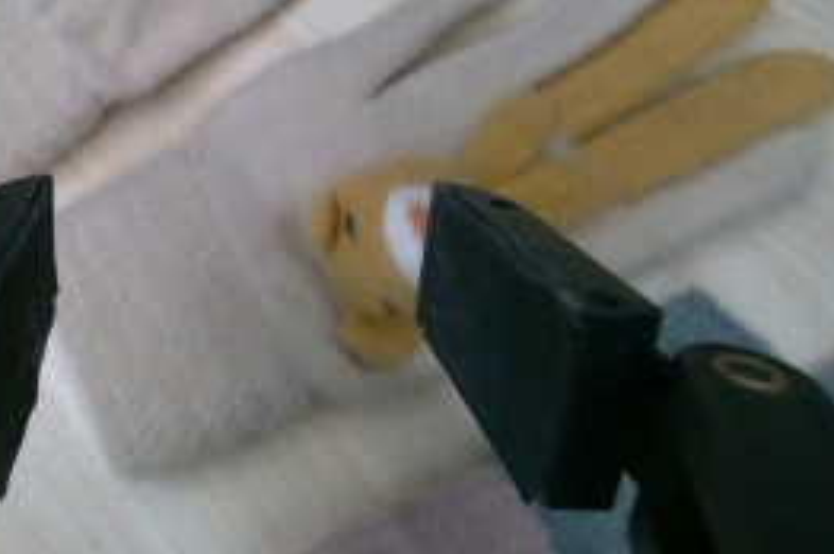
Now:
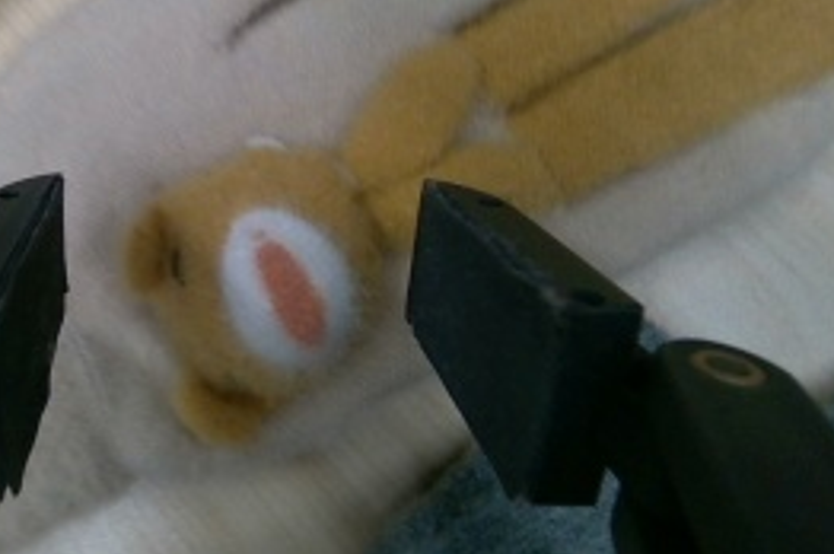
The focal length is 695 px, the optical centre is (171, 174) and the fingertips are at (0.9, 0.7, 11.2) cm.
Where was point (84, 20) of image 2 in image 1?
[269, 81]
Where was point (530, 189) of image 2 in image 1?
[598, 189]
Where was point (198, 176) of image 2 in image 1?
[360, 173]
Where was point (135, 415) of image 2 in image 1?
[314, 344]
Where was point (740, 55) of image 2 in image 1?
[743, 103]
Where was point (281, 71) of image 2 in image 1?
[412, 113]
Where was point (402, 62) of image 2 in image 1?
[498, 107]
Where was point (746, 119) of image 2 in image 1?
[754, 145]
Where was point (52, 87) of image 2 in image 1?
[248, 124]
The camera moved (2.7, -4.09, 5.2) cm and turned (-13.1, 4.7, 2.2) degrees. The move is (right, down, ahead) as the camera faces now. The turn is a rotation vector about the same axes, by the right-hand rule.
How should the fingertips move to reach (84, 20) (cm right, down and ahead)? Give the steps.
In image 1: (269, 81)
Lens distortion: small
With the camera's turn undone = (269, 81) rotated by (13.1, -4.7, -2.2) degrees = (208, -90)
Disparity in x = 208 − 84 = 124 px
Pixels from centre = 208 − 171 = 37 px
Depth = (focal length × move right − pixels from centre × move ahead) / disparity = (695 × 2.7 − 37 × 5.2) / 124 = (1876.5 − 192.4) / 124 = 1684.1 / 124 = 13.6 cm
Right of the camera = (x − centre x) × depth / focal length = (84 − 171) × 13.6 / 695 = -1.7 cm
Down from the camera = (y − centre y) × depth / focal length = (20 − 174) × 13.6 / 695 = -3.0 cm
From the fingertips = (right, down, depth) − fingertips = (-1.7, -3.0, 13.6) − (0.9, 0.7, 11.2) = (-2.6, -3.7, 2.4) cm
Would the fingertips close on that exact spot? no
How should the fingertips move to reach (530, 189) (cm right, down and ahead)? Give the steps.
In image 1: (598, 189)
Lens distortion: small
With the camera's turn undone = (598, 189) rotated by (13.1, -4.7, -2.2) degrees = (529, 16)
Disparity in y = 16 − 189 = -173 px
Pixels from centre = 16 − 174 = -158 px
Depth = (focal length × move down − pixels from centre × move ahead) / disparity = (695 × (-4.09) − (-158) × 5.2) / (-173) = (-2842.55 − (-821.6)) / (-173) = -2020.95 / (-173) = 11.7 cm
Right of the camera = (x − centre x) × depth / focal length = (530 − 171) × 11.7 / 695 = 6.0 cm
Down from the camera = (y − centre y) × depth / focal length = (189 − 174) × 11.7 / 695 = 0.3 cm
From the fingertips = (right, down, depth) − fingertips = (6.0, 0.3, 11.7) − (0.9, 0.7, 11.2) = (5.1, -0.4, 0.5) cm
Would the fingertips close on that exact spot? no
